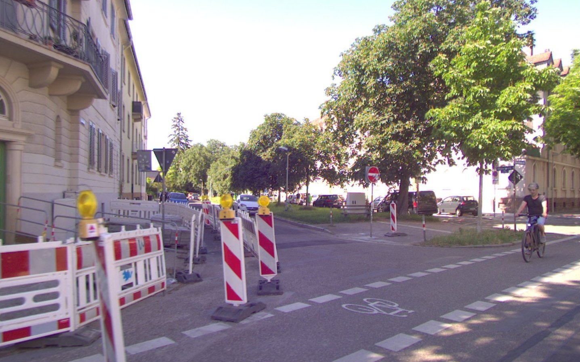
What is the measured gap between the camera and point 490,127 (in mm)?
12589

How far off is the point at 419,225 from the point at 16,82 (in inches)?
632

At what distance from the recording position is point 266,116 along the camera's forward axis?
128 ft

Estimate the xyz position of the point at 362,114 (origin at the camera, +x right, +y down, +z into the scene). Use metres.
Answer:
(4.19, -3.70, 23.60)

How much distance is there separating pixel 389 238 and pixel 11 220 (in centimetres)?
1148

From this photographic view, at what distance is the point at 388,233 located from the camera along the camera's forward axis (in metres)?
15.6

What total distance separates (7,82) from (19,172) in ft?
6.42

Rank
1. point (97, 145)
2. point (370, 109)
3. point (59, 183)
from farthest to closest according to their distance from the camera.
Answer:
1. point (370, 109)
2. point (97, 145)
3. point (59, 183)

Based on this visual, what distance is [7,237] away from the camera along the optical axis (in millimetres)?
8901

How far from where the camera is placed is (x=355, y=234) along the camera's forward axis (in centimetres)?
1606

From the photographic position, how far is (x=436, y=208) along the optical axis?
2696 cm

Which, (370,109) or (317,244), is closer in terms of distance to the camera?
(317,244)

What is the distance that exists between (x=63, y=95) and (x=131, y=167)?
2176 centimetres

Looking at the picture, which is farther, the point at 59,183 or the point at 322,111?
the point at 322,111

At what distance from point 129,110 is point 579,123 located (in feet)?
103

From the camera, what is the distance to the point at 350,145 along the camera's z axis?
87.7 feet

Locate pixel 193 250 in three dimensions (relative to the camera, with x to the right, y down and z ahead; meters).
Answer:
(-1.95, 1.34, 7.95)

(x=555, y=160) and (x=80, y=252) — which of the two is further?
(x=555, y=160)

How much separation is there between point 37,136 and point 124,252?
6127mm

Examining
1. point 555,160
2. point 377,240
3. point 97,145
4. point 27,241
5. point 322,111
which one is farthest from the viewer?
point 555,160

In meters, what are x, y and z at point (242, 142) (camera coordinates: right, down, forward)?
(-5.95, -4.64, 50.04)

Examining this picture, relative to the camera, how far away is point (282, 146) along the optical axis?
27.8 m

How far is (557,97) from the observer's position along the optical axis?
28660mm
